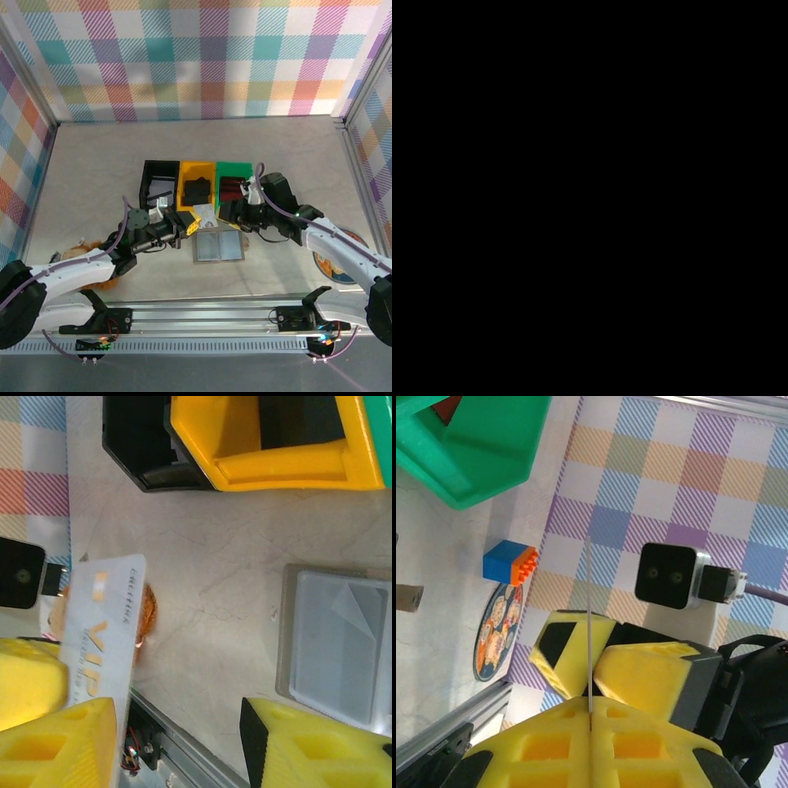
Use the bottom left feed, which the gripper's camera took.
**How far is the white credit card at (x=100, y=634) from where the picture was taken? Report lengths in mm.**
~111 millimeters.

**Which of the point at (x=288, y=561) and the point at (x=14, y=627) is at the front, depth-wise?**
The point at (x=14, y=627).

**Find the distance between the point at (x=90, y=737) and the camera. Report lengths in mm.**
~68 millimeters.

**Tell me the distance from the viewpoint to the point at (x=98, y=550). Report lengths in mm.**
~534 millimeters.

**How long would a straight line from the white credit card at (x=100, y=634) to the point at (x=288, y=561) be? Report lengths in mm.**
~176 millimeters.

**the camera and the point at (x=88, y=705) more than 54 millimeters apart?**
Yes.

